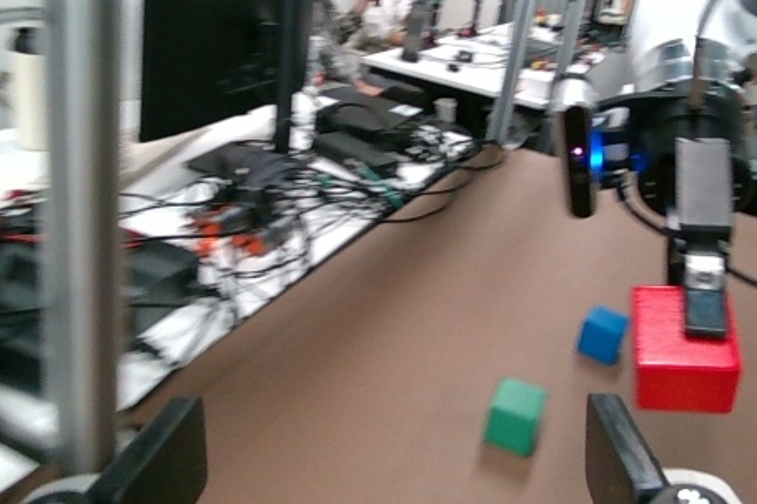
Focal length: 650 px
Prompt: Should the end effector go left or right so it's aligned with the red block?
Response: Right.

Prompt: The red block: how far in front of the fingers, along the direction the hand points? [inches]
Response: Approximately 6.9 inches.

